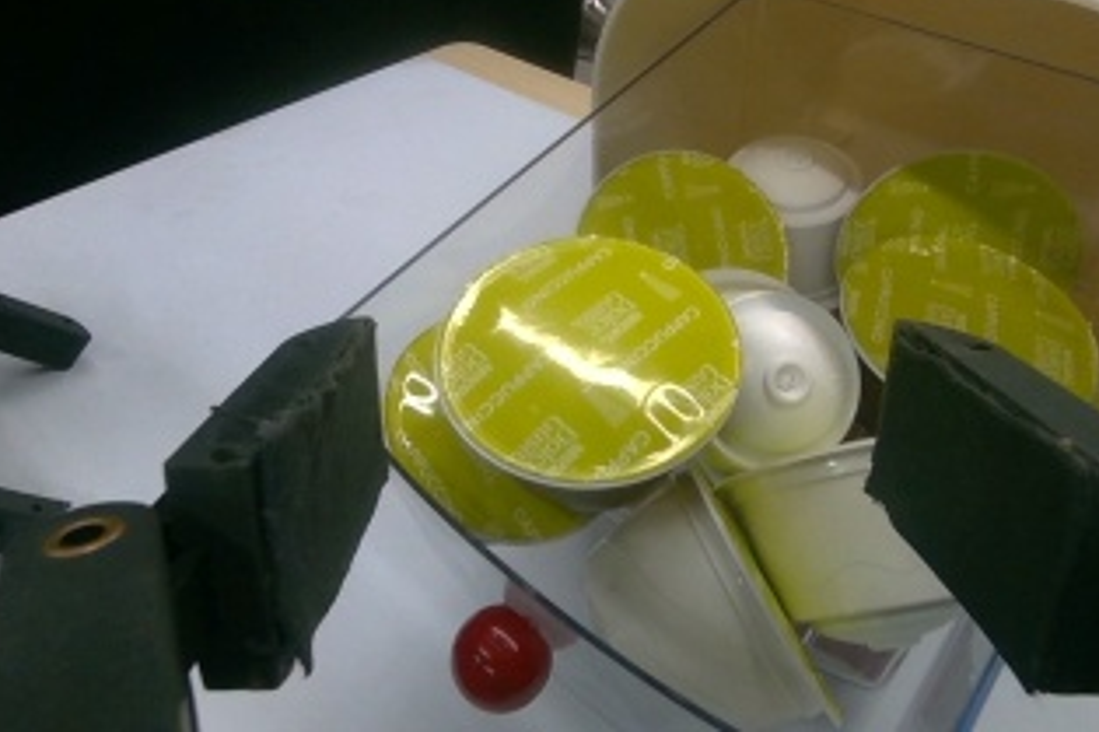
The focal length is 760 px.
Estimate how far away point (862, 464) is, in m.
0.130
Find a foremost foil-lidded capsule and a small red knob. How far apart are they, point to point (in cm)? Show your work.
Foremost foil-lidded capsule: at (589, 362), depth ≈ 12.9 cm
Small red knob: at (498, 660), depth ≈ 12.4 cm
Difference across the image ≈ 5.1 cm
Depth difference = 12.9 - 12.4 = 0.5 cm
Distance = sqrt(difference across the image^2 + depth difference^2) = sqrt(5.1^2 + 0.5^2) = 5.1 cm
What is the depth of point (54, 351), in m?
0.323
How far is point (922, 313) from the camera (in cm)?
15.9
